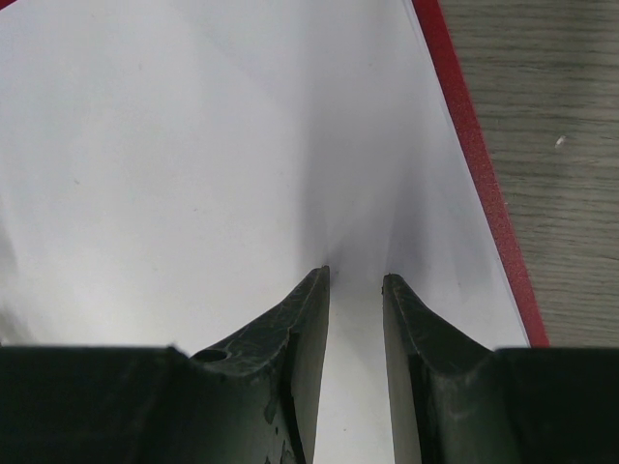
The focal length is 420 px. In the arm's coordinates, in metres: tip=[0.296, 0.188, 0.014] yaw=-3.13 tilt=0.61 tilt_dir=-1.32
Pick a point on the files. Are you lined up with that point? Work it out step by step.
Files: pixel (191, 145)
Going straight down, the gripper lands at: (355, 277)
Offset right in the picture ~ -0.056 m
Offset up in the picture ~ 0.047 m
Picture right, in the arm's axes = (cos(yaw), sin(yaw)) = (cos(-3.13), sin(-3.13)) = (-1.000, -0.012)
Picture up, in the arm's axes = (-sin(yaw), cos(yaw)) = (0.012, -1.000)
Move = offset right * picture right + offset up * picture up = -0.056 * (-1.000, -0.012) + 0.047 * (0.012, -1.000) = (0.057, -0.046) m
New position = tip + move = (0.296, 0.188) + (0.057, -0.046) = (0.353, 0.142) m
Distance to move = sqrt(0.057**2 + (-0.046)**2) = 0.073 m
Lined up (within 0.02 m)? 0.073 >= 0.02, so no
